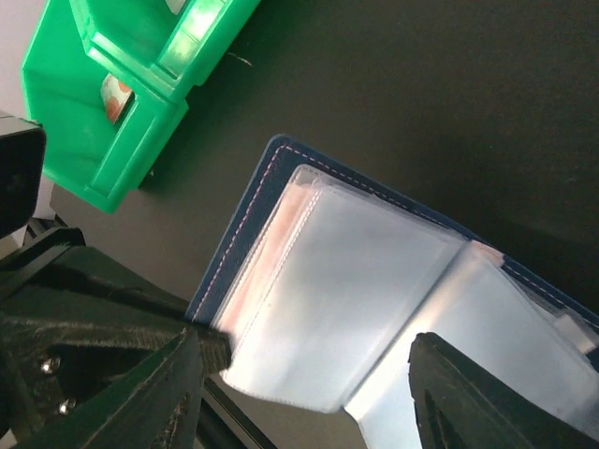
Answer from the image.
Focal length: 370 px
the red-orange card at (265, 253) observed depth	128 mm.
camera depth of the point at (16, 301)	128 mm.
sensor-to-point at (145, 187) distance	336 mm.
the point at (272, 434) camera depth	212 mm.
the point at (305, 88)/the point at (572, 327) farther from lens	The point at (305, 88).
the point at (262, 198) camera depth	124 mm.
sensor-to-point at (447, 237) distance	127 mm.
